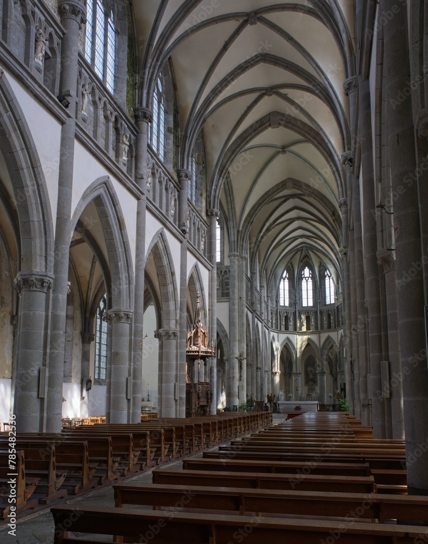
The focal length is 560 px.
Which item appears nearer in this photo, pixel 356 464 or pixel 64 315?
pixel 356 464

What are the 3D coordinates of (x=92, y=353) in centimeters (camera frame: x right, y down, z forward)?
(-583, 391, 2656)

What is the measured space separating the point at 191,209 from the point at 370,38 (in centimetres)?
1578

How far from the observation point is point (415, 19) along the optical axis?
6.09 metres

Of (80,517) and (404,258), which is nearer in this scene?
(80,517)

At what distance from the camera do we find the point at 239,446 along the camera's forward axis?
24.7ft

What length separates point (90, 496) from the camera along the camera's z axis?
7.77 meters

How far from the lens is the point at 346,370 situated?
31.7 metres

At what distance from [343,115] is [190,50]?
7.06 metres

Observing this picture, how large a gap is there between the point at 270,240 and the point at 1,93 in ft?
118

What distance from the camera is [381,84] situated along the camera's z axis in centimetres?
965

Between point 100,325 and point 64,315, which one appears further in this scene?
point 100,325

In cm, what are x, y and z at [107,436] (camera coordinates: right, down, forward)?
(-186, 287, 972)

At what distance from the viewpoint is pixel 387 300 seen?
34.3ft

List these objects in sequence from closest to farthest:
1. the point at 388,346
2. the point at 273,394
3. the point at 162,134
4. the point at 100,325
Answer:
the point at 388,346 → the point at 162,134 → the point at 100,325 → the point at 273,394

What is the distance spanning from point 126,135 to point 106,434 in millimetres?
11156

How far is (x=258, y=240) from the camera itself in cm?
4175

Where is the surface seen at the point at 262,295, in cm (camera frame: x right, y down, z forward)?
(424, 200, 4812)

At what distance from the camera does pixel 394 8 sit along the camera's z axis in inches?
275

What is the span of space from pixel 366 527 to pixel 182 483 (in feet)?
7.42

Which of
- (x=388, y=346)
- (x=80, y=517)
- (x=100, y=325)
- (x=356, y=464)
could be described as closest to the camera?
(x=80, y=517)

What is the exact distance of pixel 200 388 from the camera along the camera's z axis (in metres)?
25.3

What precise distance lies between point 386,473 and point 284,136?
91.2ft
